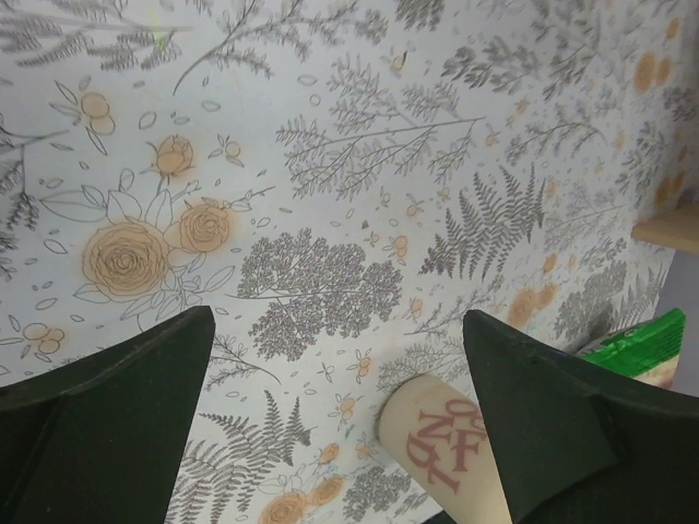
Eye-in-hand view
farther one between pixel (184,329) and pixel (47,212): pixel (47,212)
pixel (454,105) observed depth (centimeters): 29.7
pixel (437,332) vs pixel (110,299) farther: pixel (437,332)
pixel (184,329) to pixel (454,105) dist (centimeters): 25.0
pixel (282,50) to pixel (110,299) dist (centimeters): 15.3
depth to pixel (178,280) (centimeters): 22.8
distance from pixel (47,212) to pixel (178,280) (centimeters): 6.7
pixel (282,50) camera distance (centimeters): 22.0
